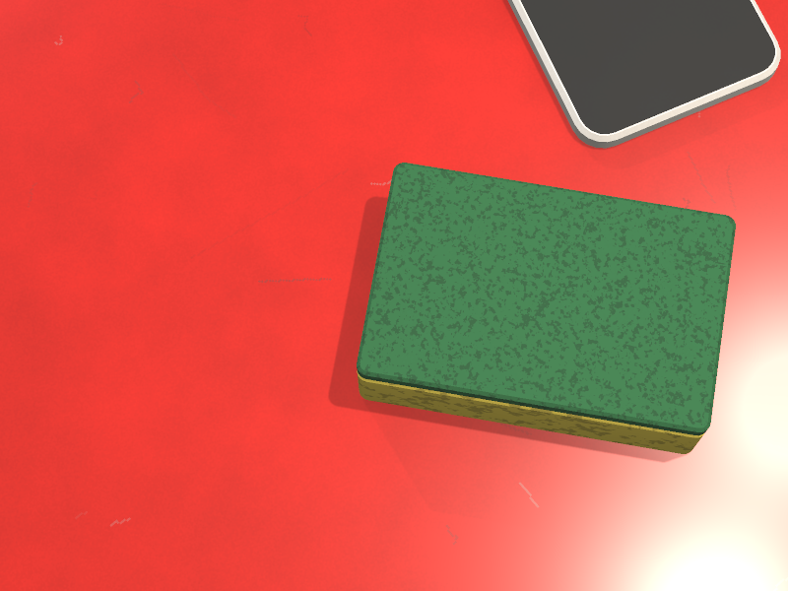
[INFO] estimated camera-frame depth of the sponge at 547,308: 0.50 m.
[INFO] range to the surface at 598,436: 0.52 m.
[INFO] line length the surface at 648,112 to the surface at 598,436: 0.10 m.
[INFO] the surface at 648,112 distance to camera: 0.54 m.
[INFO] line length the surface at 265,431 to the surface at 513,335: 0.08 m.
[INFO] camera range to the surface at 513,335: 0.50 m.
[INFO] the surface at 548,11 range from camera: 0.55 m.
